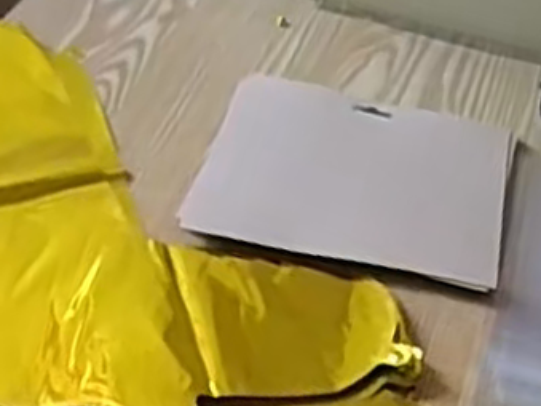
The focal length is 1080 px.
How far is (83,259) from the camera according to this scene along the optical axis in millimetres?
643

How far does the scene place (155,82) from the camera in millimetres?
798

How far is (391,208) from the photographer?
697 mm

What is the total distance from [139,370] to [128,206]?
14.1cm

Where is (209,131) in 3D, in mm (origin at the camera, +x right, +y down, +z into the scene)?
(-42, -49, 750)

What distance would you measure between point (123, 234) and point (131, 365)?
11.2cm

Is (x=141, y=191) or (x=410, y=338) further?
(x=141, y=191)

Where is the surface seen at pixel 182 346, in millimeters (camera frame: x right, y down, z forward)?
(-48, 78, 592)

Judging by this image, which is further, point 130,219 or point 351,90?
point 351,90

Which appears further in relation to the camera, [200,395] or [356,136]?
[356,136]

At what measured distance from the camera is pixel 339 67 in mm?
828

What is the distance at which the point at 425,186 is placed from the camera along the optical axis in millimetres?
714

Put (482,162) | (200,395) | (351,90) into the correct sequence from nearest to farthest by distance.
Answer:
(200,395) → (482,162) → (351,90)

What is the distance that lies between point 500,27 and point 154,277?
0.318 m

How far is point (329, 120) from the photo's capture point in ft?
2.500

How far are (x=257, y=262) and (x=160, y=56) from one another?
236 millimetres

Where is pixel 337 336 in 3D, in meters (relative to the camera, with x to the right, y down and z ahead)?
(0.037, 0.074, 0.602)

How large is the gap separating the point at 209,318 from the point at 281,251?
0.265ft

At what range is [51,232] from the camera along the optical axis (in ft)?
2.174

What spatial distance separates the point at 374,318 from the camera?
615 millimetres

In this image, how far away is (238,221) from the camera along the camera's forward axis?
68.0 centimetres

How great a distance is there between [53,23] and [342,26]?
0.226 meters

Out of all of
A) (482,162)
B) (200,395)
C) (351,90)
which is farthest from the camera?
(351,90)
